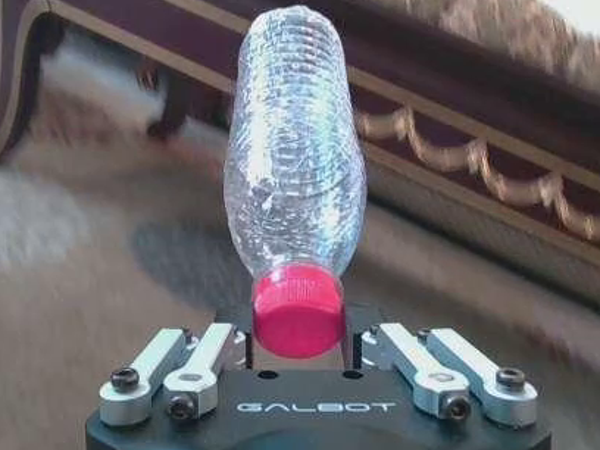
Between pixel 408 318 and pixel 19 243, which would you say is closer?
pixel 19 243

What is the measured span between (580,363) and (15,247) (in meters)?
1.266

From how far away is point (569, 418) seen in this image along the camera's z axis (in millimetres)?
1095

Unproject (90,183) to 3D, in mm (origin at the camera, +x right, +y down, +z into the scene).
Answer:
(-427, -86, 1147)

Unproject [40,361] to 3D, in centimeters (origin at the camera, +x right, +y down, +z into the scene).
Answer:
(-28.3, 14.8, 62.0)

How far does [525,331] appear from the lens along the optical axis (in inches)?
58.44

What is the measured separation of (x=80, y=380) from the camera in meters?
0.621

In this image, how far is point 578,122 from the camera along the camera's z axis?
0.774 metres

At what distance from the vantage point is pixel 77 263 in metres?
0.840

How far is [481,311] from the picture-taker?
4.872 ft

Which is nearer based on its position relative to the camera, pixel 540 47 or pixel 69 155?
pixel 69 155

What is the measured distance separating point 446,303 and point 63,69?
1539mm

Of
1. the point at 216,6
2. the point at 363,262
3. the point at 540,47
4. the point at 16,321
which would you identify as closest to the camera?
the point at 16,321

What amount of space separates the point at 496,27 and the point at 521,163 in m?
1.902

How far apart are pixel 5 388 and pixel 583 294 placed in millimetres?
1880

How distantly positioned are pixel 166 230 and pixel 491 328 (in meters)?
0.790

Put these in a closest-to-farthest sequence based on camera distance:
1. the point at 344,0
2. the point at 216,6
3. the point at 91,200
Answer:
the point at 344,0 < the point at 216,6 < the point at 91,200

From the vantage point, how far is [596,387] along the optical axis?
1.312m

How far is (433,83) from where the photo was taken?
80.8 cm

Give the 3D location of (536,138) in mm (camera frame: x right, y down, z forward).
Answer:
(321, -118, 796)

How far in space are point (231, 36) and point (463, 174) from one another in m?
0.401

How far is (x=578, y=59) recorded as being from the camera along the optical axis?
2435 millimetres
